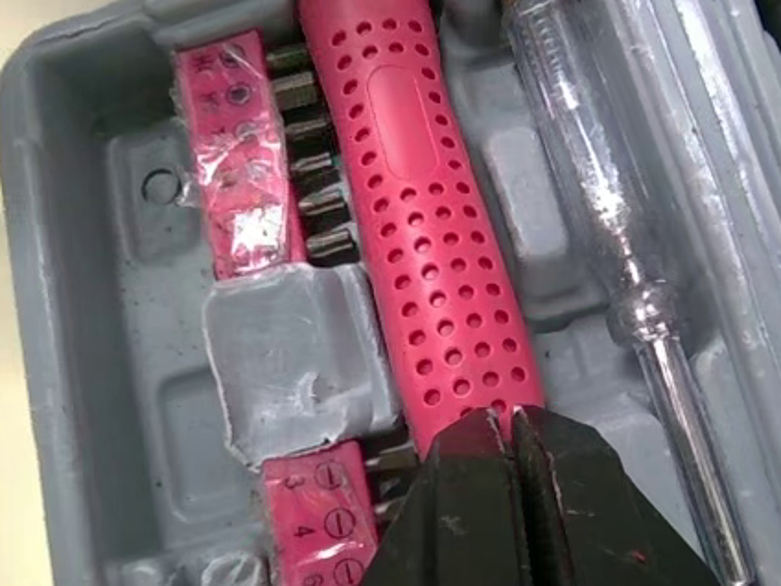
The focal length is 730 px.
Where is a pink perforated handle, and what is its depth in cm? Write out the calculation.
Pixel: (422, 207)
Opposite edges: (356, 218), (475, 185)
Size in the image = √((475 - 356)² + (218 - 185)²) = 123 px
True size ≈ 2.1 cm
Depth = focal length × true size / size in the image = 730 × 2.1 / 123 = 12.5 cm
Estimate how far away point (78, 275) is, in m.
0.129
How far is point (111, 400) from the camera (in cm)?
12.8
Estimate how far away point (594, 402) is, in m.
0.117
